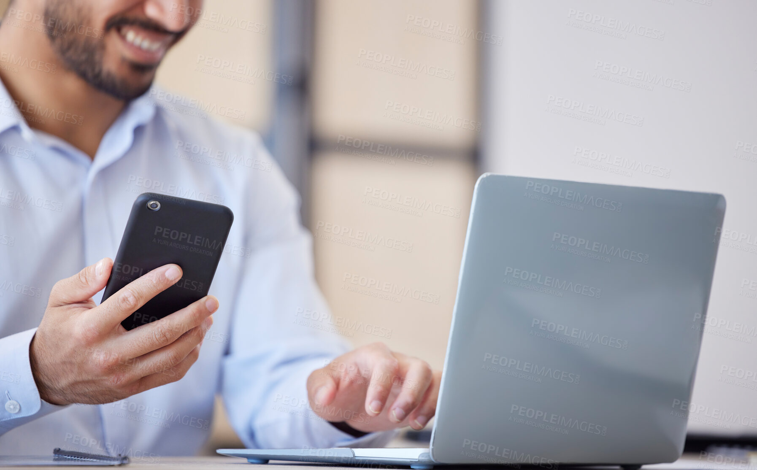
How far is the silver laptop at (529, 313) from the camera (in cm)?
133.5
